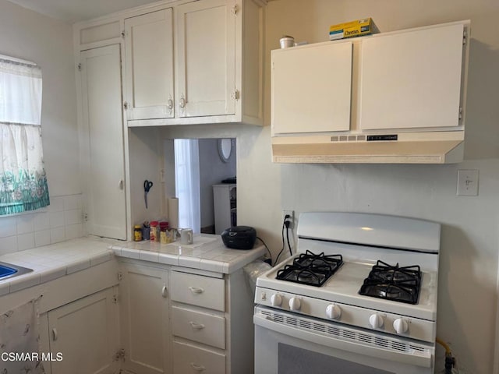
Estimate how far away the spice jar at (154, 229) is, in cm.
240.8
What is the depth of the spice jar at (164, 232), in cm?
236.3
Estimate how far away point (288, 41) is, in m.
1.824
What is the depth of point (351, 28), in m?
1.698
